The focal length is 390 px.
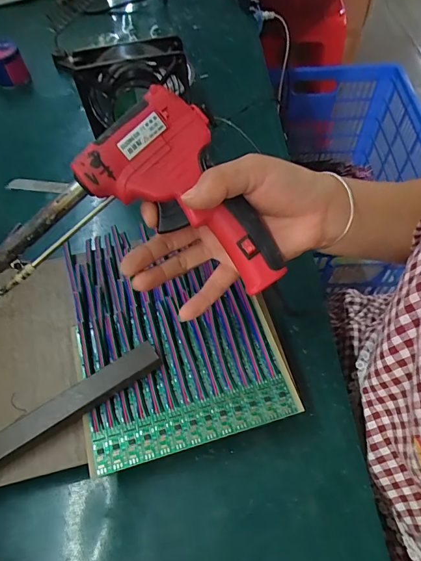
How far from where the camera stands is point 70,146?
0.530 m

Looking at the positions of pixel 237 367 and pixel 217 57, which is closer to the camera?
pixel 237 367

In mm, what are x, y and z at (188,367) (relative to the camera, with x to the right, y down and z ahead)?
(-18, 72, 316)

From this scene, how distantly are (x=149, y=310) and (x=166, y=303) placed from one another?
0.016 meters

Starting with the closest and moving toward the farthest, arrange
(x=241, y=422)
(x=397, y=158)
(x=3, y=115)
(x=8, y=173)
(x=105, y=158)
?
(x=105, y=158) → (x=241, y=422) → (x=8, y=173) → (x=3, y=115) → (x=397, y=158)

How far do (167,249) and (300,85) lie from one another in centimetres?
104.5

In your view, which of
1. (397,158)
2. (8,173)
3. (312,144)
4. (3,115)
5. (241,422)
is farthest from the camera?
(312,144)

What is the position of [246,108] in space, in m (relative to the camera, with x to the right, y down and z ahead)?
(0.048, -0.229, 0.546)

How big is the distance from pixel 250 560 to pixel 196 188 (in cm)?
26.2

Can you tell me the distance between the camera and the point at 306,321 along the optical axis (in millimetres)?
363

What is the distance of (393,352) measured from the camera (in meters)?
0.266

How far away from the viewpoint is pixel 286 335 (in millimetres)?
356

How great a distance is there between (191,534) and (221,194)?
0.246 metres

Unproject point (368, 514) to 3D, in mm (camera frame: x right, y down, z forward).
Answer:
(117, 173, 276)

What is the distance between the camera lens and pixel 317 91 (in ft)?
3.940

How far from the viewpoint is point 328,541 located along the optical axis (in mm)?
268

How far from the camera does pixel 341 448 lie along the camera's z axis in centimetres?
30.1

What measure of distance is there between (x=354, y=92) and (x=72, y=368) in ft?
3.945

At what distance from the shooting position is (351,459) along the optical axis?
29.7 cm

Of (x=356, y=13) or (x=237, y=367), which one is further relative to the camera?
(x=356, y=13)

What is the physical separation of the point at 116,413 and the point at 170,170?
18.6 centimetres

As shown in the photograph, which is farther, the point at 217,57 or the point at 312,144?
the point at 312,144

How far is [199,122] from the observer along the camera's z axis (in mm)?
266
